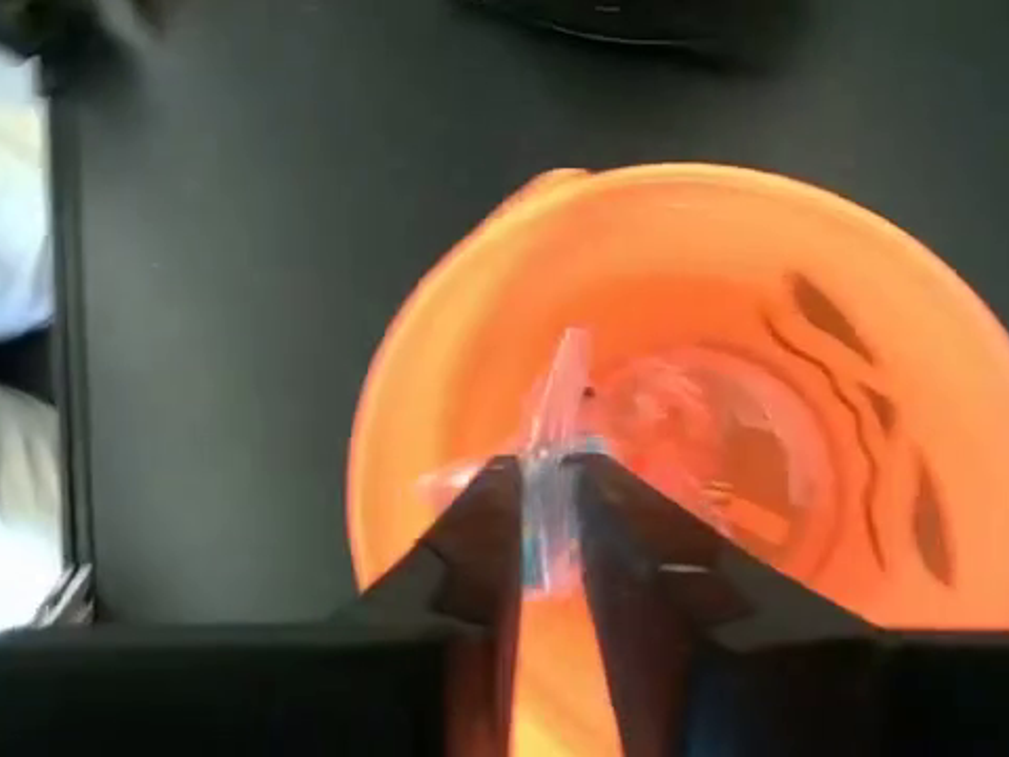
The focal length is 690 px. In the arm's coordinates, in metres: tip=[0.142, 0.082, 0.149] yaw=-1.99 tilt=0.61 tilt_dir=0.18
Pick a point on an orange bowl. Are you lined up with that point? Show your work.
Orange bowl: pixel (730, 276)
Where the gripper would land if lowered vertically: (667, 478)
Gap right in the picture ≈ 0.026 m
Gap up in the picture ≈ 0.057 m
Picture right, in the arm's axes = (cos(yaw), sin(yaw)) = (cos(-1.99), sin(-1.99)) = (-0.407, -0.913)
Picture up, in the arm's axes = (-sin(yaw), cos(yaw)) = (0.913, -0.407)
Move = gap right × picture right + gap up × picture up = 0.026 × (-0.407, -0.913) + 0.057 × (0.913, -0.407) = (0.041, -0.047) m
Target = tip + move = (0.142, 0.082) + (0.041, -0.047) = (0.183, 0.035) m
Length of the move = √(0.041² + (-0.047)²) = 0.062 m
Lined up (within 0.02 m)? 0.062 ≥ 0.02, so no
